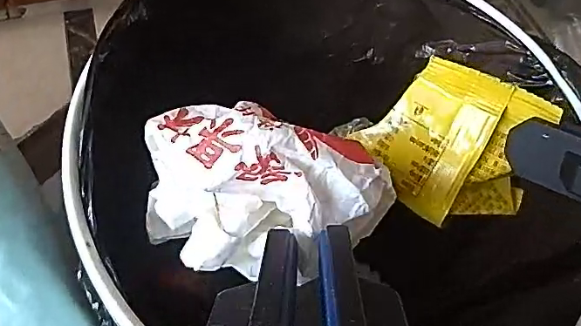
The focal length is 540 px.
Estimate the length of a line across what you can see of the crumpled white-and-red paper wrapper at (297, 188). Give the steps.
True size ≈ 6.2 cm
Edge pixels: (149, 193), (392, 186)
Apparent size = √((392 - 149)² + (193 - 186)²) = 243 px
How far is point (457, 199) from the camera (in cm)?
16.0
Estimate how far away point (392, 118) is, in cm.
17.0
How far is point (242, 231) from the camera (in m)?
0.124
